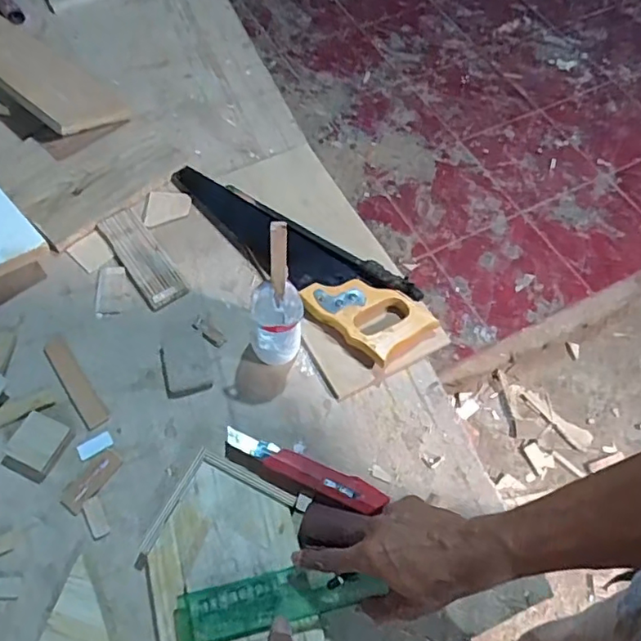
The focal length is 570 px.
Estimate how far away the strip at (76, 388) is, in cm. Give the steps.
Edges: (50, 340), (100, 425)
True size across the line of sight ≈ 11.3 cm
Size in the image = √((100 − 50)² + (425 − 340)²) = 99 px
Depth = focal length × true size / size in the image = 570 × 11.3 / 99 = 65.1 cm
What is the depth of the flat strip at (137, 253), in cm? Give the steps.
Edges: (113, 214), (172, 302)
True size across the line of sight ≈ 13.6 cm
Size in the image = √((172 − 113)² + (302 − 214)²) = 106 px
Depth = focal length × true size / size in the image = 570 × 13.6 / 106 = 73.1 cm
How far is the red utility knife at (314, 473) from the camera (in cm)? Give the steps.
Edges: (225, 444), (383, 508)
True size across the line of sight ≈ 18.1 cm
Size in the image = √((383 − 225)² + (508 − 444)²) = 170 px
Depth = focal length × true size / size in the image = 570 × 18.1 / 170 = 60.7 cm
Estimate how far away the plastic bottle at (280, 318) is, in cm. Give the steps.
Edges: (269, 281), (269, 365)
True size across the line of sight ≈ 9.5 cm
Size in the image = 365 − 281 = 84 px
Depth = focal length × true size / size in the image = 570 × 9.5 / 84 = 64.5 cm
